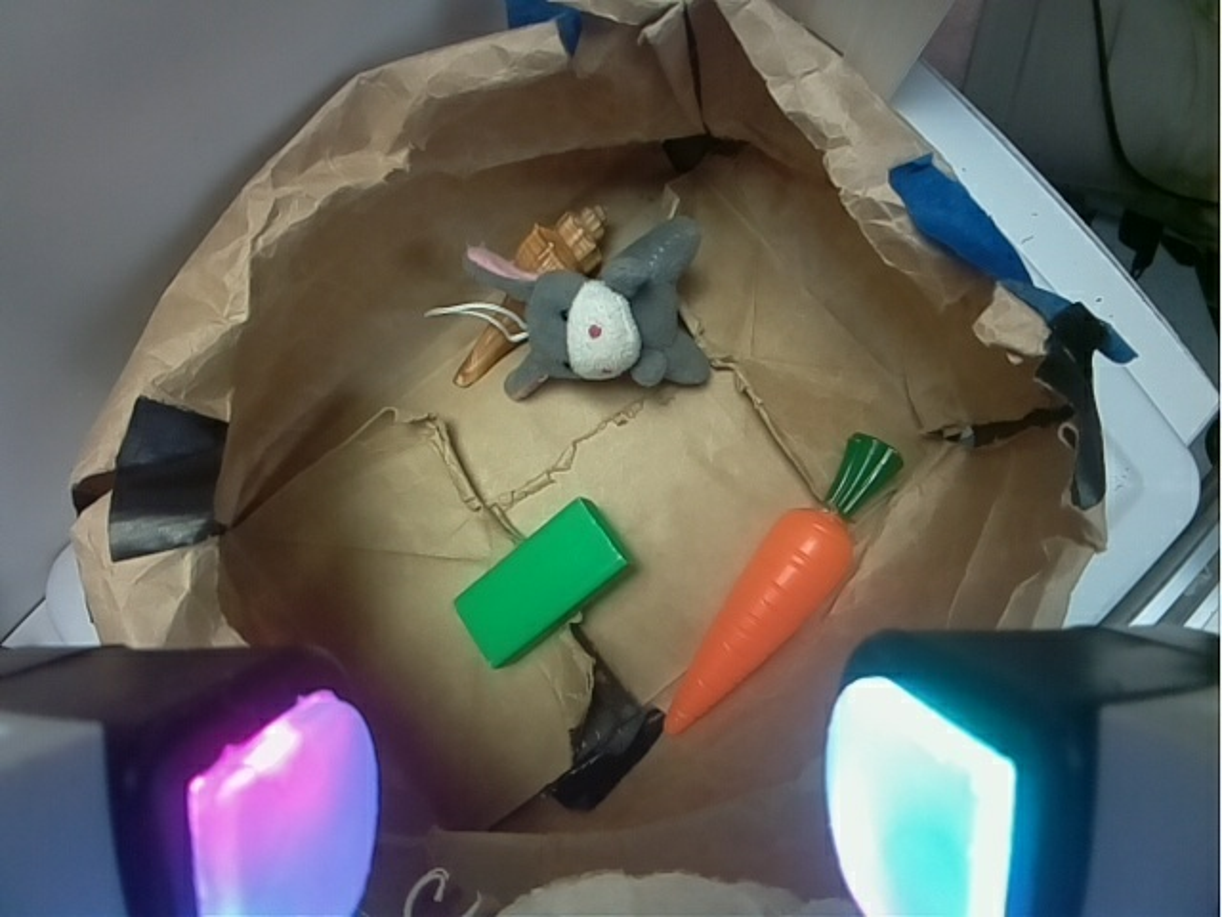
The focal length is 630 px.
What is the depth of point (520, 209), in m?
0.25
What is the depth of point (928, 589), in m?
0.20
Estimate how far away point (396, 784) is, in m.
0.23
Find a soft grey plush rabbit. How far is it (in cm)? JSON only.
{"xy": [608, 327], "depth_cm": 20.4}
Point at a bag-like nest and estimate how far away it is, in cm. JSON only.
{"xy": [308, 251], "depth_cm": 18.6}
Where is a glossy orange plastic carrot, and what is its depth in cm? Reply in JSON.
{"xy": [772, 597], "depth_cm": 22.0}
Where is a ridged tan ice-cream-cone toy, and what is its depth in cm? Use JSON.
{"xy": [560, 241], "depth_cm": 23.5}
